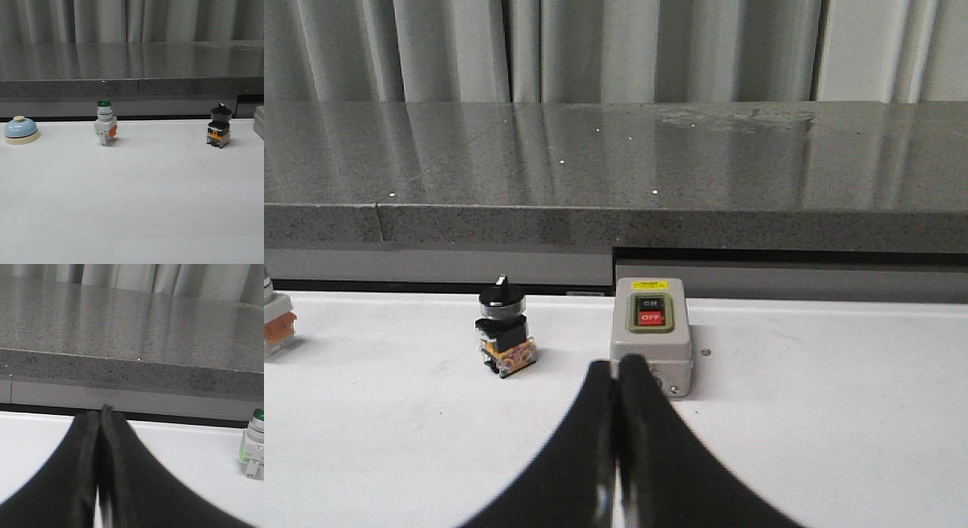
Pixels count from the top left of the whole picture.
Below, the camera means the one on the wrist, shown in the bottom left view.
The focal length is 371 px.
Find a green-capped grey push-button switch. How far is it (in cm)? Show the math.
Pixel: (257, 442)
Opposite edges: (252, 476), (261, 407)
Apparent span = sqrt((261 - 252)^2 + (476 - 407)^2) = 70 px
Actual span: about 8.4 cm
Depth = focal length * actual span / apparent span = 371 * 8.4 / 70 = 44.5 cm
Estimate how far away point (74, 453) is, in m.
0.093
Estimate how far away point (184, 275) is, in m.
1.142
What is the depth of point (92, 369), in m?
0.521
